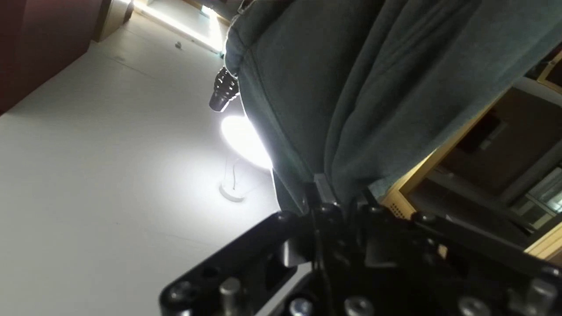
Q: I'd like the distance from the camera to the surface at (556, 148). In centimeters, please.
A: 618.8
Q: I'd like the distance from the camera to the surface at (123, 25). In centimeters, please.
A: 408.8
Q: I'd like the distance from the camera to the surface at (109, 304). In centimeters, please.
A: 115.0
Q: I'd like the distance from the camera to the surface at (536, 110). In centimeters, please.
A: 589.4
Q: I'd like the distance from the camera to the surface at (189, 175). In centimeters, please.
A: 208.5
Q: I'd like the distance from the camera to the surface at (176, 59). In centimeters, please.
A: 410.0
